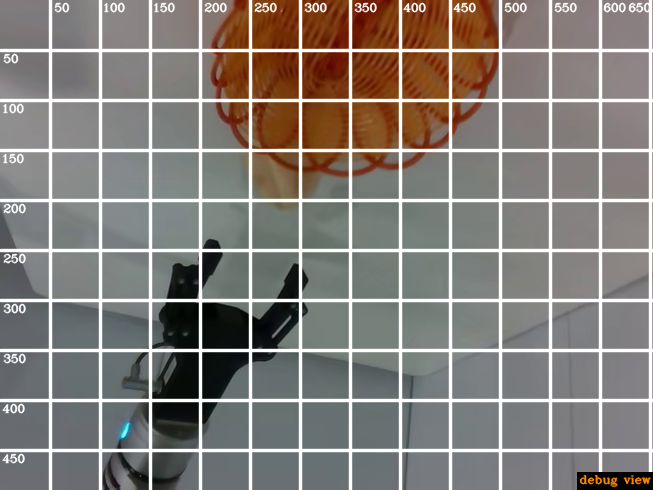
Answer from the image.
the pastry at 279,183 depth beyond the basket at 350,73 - 64 millimeters
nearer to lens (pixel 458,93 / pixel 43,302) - Pixel 458,93
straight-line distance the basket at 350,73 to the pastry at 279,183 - 101 millimeters
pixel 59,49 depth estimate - 408 millimeters
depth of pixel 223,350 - 463 millimeters
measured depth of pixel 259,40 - 351 millimeters
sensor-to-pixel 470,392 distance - 813 millimeters
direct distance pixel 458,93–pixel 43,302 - 744 millimeters
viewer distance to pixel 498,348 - 778 millimeters
